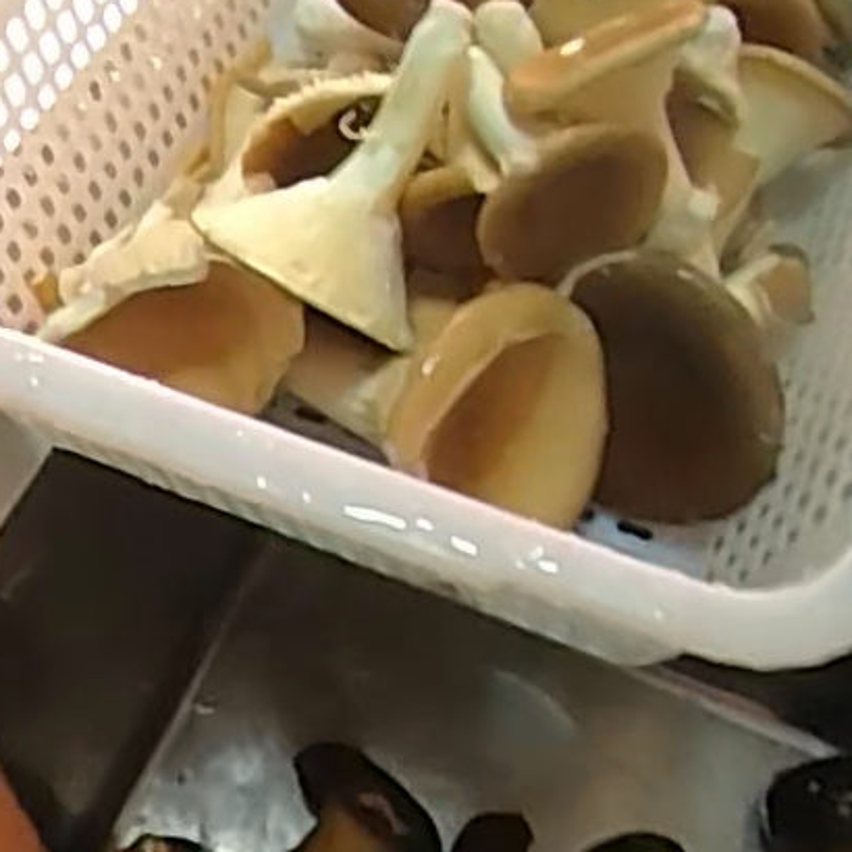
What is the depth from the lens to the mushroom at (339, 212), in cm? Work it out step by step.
Edges: (444, 0), (378, 345)
Physical size across the line of sight ≈ 10.7 cm
Size in pixels = sqrt((444 - 378)^2 + (345 - 0)^2) = 351 px
Focal length ≈ 1290 px
Distance from the camera = focal length * physical size / size in pixels = 1290 * 10.7 / 351 = 39.3 cm
